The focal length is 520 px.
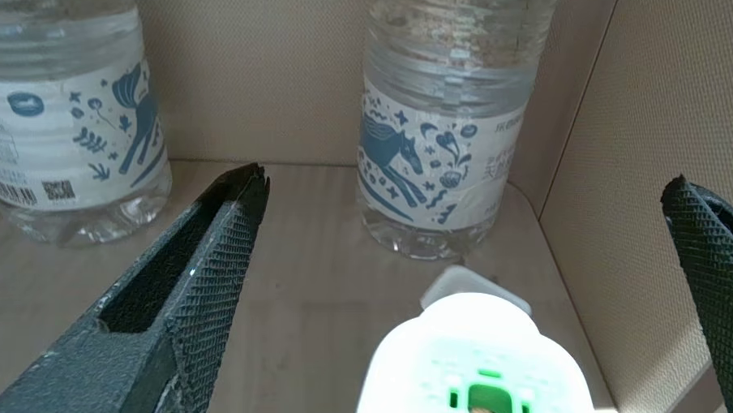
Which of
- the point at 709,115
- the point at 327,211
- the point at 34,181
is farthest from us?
the point at 327,211

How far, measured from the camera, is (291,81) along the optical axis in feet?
0.825

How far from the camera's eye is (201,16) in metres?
0.234

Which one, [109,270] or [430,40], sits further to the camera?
[109,270]

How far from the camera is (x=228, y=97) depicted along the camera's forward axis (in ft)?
0.843

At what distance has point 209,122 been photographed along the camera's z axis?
0.266 m

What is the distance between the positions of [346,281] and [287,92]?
0.094 metres

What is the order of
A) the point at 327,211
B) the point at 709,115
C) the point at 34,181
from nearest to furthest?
the point at 709,115
the point at 34,181
the point at 327,211

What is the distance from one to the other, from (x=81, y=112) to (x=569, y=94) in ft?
0.675

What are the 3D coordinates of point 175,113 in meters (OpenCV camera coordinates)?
(-0.092, -0.045, 0.264)

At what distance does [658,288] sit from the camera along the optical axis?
173 mm

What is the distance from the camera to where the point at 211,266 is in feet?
0.294

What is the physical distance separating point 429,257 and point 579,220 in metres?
0.070

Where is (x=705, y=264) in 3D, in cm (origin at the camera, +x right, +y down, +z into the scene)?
(6.6, 1.1, 9.5)

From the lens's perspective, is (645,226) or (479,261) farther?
(479,261)

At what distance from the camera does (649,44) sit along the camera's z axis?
18.5 centimetres

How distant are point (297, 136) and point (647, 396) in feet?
0.633

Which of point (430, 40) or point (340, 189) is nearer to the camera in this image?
point (430, 40)

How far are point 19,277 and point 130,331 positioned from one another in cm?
19.0

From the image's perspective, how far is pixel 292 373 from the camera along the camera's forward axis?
199 mm

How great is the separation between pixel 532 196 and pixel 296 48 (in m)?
0.143

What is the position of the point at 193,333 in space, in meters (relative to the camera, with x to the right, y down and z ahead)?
(-0.026, 0.020, 0.083)

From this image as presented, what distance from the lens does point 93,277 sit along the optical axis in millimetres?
231
